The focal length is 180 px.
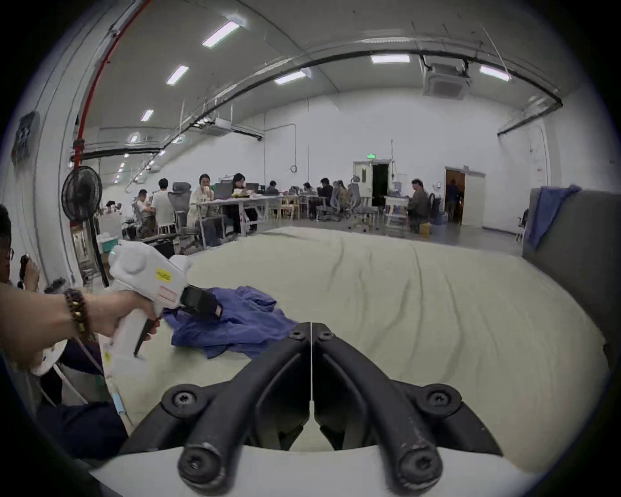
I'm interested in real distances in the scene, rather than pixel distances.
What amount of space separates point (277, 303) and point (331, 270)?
0.267 m

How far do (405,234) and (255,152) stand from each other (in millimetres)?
8266

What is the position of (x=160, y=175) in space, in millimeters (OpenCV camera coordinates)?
(-7621, -3741, 6821)

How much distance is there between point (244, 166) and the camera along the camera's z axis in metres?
8.916

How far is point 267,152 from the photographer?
8.109 metres

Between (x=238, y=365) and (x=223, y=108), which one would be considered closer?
(x=238, y=365)

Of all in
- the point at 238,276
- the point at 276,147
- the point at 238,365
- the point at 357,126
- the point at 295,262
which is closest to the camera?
the point at 238,365

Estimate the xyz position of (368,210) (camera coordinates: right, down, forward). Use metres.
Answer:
(1.258, -0.823, 3.777)

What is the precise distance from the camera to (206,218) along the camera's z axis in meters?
2.228

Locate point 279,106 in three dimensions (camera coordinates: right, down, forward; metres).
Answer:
(-1.512, -6.889, 7.141)

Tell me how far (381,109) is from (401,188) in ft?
10.552

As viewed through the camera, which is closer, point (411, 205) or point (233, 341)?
point (233, 341)

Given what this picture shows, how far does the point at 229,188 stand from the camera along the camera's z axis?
2215mm

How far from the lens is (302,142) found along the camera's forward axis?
7196 millimetres

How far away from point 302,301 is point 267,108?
32.591 ft

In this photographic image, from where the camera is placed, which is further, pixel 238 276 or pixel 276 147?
pixel 276 147

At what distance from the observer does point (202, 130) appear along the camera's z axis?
4921mm

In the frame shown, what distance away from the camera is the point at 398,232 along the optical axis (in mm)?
3706

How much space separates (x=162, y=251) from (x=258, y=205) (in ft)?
3.645

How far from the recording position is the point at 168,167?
6.827m

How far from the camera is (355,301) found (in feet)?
1.565

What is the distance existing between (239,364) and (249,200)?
1692 mm

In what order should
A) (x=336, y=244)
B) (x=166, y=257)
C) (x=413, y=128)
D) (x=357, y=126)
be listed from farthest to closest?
(x=357, y=126)
(x=413, y=128)
(x=166, y=257)
(x=336, y=244)
